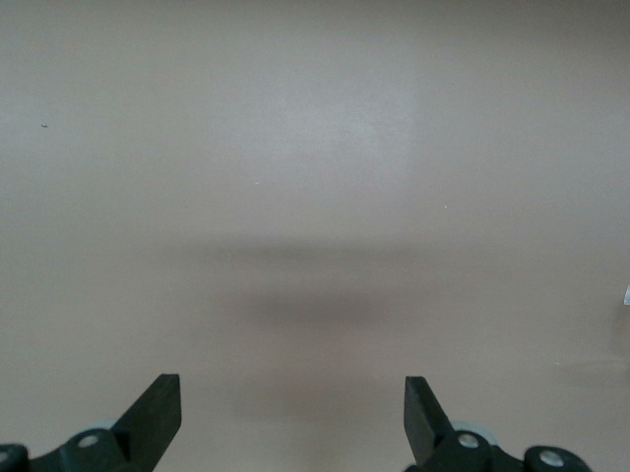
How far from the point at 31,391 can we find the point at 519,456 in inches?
31.21

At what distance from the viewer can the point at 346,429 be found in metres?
0.611

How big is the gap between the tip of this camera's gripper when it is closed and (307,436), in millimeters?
517

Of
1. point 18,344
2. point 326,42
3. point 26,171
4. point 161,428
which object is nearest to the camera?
point 161,428

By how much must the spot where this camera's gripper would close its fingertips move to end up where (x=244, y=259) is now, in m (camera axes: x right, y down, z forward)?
(-0.098, -0.034, 0.401)

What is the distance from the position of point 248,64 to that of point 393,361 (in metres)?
0.483

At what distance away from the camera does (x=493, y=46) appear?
511 millimetres

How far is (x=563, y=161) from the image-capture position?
53.6 centimetres

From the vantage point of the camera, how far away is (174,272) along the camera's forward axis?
57.0 centimetres

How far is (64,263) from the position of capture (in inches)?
22.41

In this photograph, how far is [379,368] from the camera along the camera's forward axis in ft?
1.944

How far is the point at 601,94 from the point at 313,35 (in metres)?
0.404

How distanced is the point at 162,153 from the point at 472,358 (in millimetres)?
555

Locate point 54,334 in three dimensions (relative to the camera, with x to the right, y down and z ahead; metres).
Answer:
(-0.410, 0.147, 0.588)

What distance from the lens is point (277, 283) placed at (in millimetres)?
571

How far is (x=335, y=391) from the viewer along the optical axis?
0.600 meters

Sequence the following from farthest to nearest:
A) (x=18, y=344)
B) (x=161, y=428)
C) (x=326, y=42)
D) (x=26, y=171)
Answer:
(x=18, y=344) → (x=26, y=171) → (x=326, y=42) → (x=161, y=428)

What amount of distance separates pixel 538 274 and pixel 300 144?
40.1 centimetres

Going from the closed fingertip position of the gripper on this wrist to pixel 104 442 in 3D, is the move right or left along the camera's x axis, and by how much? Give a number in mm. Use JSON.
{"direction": "left", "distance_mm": 48}

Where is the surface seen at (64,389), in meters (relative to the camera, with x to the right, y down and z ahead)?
(-0.405, 0.239, 0.603)

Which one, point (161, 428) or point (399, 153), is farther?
point (399, 153)

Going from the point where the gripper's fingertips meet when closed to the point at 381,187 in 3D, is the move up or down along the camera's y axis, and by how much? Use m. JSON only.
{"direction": "up", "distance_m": 0.138}

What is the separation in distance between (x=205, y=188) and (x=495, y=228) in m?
0.425

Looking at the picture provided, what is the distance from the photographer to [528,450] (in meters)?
0.104

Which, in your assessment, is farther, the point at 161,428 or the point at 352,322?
the point at 352,322

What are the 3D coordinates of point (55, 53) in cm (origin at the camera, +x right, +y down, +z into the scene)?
(-36.0, -25.6, 51.9)

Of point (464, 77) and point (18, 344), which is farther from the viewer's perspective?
point (18, 344)
